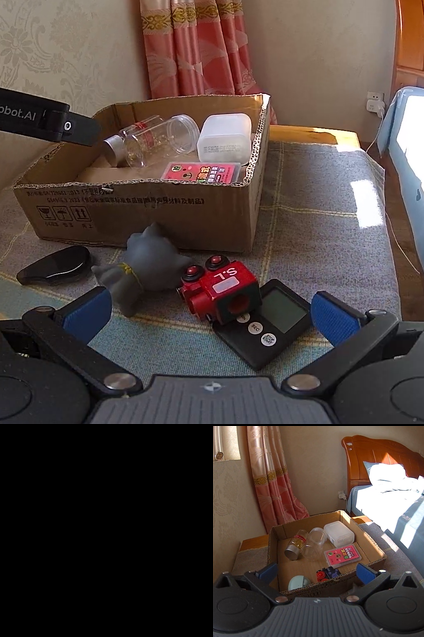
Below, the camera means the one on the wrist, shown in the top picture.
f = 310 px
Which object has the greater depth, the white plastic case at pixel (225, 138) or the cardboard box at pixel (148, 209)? The white plastic case is the farther one.
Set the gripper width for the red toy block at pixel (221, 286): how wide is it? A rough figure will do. 2 in
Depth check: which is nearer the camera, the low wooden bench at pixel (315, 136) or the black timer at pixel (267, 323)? The black timer is closer to the camera.
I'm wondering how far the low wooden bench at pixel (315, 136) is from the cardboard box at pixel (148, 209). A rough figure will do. Roughly 13 in in a straight line.
